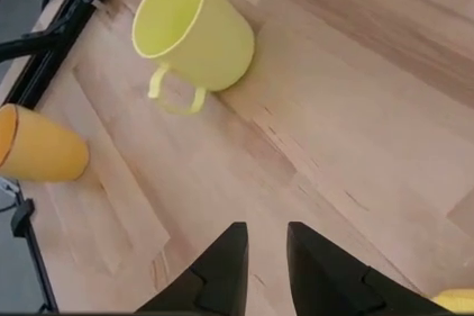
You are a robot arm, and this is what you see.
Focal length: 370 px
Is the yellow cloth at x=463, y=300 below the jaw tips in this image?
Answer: Yes
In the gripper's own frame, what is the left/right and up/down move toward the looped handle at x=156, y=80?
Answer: Left by 8.1 cm, then up by 2.0 cm
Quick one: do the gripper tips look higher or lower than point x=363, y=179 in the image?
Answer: Lower
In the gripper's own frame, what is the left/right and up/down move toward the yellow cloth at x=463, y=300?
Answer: Right by 12.2 cm, then down by 8.9 cm
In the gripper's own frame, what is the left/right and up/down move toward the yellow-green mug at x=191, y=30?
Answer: Left by 4.8 cm, then up by 6.0 cm
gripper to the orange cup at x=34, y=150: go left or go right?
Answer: Left
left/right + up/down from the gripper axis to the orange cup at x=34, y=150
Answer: Left by 25.0 cm, then down by 6.9 cm
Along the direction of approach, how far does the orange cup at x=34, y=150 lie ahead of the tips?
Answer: 31.5 cm
